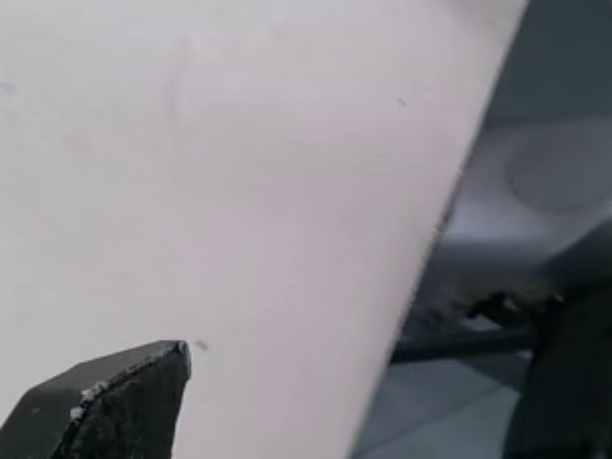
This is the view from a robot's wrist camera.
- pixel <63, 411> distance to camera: 7.3cm.
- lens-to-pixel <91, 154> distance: 14.2cm.
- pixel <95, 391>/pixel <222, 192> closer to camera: Pixel <95, 391>.
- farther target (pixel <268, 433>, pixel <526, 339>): Pixel <526, 339>.
